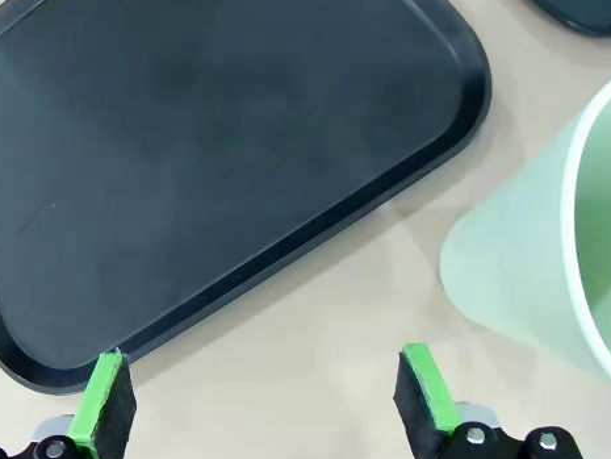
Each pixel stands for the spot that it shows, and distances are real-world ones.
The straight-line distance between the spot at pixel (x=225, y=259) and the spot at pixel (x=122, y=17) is 6.9 inches.
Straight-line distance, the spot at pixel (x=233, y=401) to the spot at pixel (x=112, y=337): 3.1 inches.
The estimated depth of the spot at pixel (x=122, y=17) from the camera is 10.9 inches.
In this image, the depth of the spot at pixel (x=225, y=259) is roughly 10.1 inches.
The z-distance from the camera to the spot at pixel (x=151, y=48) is 10.7 inches.
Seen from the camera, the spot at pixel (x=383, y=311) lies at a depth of 10.0 inches.
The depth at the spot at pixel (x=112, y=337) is 9.9 inches.
